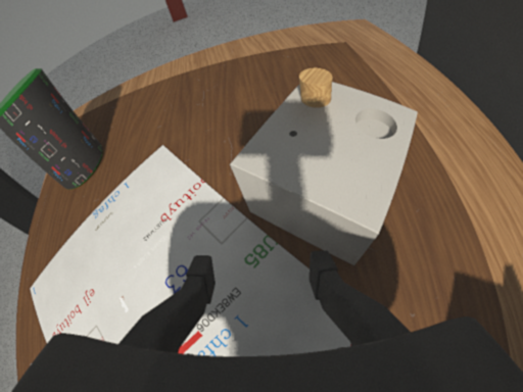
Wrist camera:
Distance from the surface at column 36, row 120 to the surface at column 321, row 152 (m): 0.224
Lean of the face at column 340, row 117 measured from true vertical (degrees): 90
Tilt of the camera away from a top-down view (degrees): 32
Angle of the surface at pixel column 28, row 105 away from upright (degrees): 0
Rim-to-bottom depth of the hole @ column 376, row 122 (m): 0.008
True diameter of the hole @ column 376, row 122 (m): 0.024
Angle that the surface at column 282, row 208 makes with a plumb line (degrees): 0
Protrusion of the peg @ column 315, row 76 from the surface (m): 0.016
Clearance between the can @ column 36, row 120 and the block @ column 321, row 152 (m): 0.176
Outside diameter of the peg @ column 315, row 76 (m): 0.018
